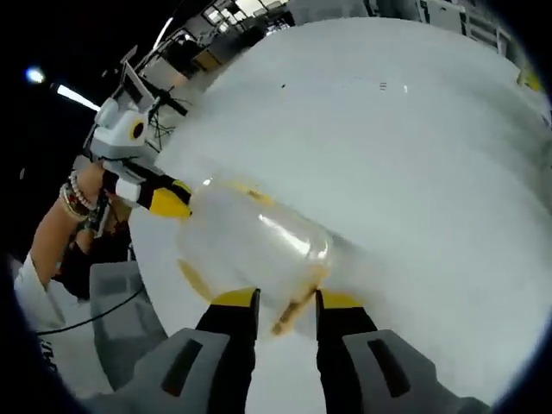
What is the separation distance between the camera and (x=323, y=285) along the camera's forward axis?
0.595 feet

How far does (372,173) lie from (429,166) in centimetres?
7.9

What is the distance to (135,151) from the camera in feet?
0.613

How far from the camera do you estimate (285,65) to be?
395 millimetres

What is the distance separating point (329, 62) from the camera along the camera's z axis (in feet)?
1.035

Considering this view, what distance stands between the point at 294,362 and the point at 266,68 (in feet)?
2.225

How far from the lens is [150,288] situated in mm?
330

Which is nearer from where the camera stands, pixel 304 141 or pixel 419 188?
pixel 419 188

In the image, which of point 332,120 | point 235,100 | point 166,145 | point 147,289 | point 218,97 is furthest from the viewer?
point 166,145

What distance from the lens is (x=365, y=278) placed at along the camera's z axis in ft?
0.541

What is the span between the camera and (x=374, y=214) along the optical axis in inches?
7.17

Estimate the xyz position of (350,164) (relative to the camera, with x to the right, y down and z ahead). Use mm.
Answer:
(86, -58, 215)

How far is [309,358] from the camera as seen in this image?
0.506 ft

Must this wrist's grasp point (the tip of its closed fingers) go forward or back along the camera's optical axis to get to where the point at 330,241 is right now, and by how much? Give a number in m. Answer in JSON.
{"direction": "forward", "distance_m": 0.068}

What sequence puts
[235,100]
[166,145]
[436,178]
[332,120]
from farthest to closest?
1. [166,145]
2. [235,100]
3. [332,120]
4. [436,178]

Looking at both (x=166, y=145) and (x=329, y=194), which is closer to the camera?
(x=329, y=194)

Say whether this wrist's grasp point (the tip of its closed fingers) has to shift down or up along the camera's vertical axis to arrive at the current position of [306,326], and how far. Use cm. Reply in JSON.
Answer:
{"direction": "down", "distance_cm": 7.4}

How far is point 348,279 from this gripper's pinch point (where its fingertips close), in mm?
74

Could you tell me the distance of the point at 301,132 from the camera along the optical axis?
0.886 feet

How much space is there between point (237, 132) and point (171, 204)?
0.797 feet

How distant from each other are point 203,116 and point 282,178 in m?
0.435

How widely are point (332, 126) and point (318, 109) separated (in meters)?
0.052

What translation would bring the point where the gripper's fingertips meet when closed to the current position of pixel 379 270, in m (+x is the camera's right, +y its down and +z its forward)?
(0.087, 0.006, 0.033)

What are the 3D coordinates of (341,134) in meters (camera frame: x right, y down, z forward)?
(0.083, -0.108, 0.235)

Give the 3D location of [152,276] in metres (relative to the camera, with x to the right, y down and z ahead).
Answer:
(-0.317, 0.162, 0.339)

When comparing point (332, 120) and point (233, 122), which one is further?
point (233, 122)

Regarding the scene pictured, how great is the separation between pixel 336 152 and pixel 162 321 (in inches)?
18.24
